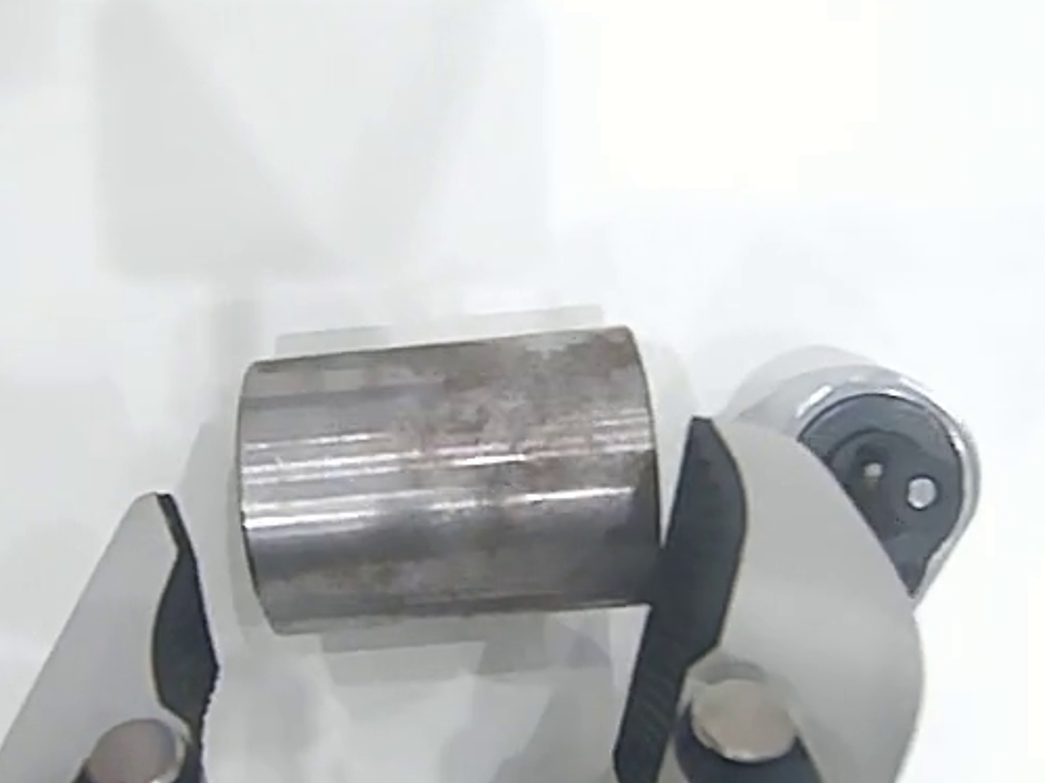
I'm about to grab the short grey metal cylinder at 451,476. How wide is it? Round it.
3 cm.
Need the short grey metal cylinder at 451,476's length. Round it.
5 cm.
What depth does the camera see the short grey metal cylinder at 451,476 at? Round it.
12 cm.
